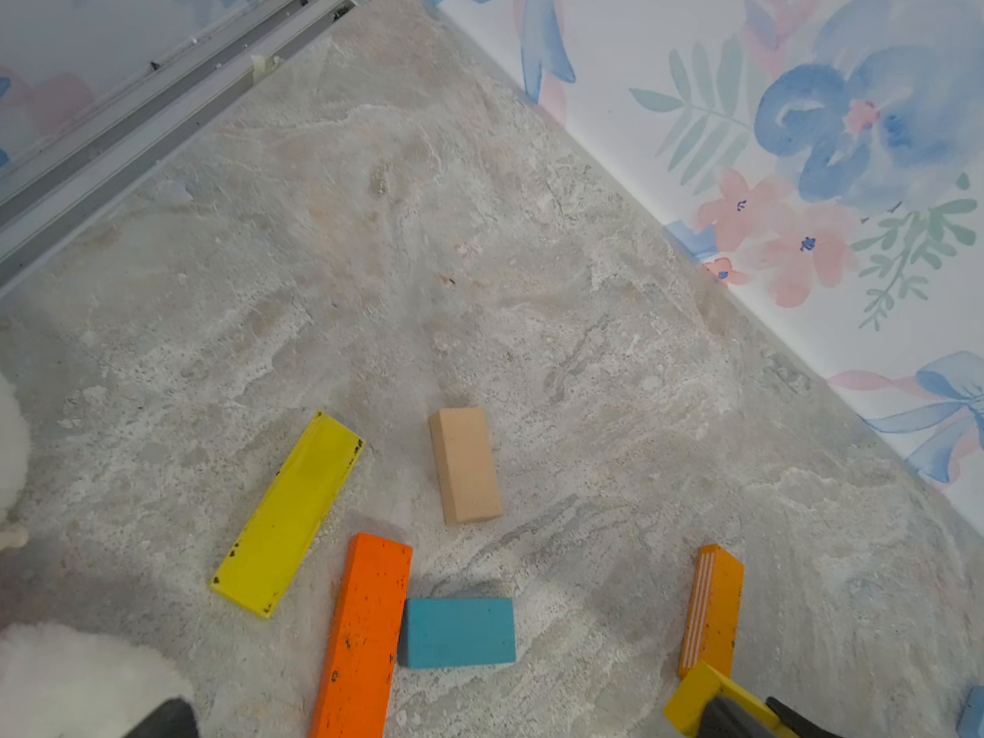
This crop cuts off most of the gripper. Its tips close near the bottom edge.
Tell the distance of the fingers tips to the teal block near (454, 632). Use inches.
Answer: About 6.5 in
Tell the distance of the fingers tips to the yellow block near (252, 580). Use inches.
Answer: About 6.1 in
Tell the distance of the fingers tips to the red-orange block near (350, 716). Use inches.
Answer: About 6.0 in
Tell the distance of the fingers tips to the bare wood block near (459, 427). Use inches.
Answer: About 7.9 in
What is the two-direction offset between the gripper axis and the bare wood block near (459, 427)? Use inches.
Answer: Right 0.2 in, down 1.8 in
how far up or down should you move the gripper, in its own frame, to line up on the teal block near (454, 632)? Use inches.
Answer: Down 4.5 in
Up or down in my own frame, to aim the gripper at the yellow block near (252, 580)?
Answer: Down
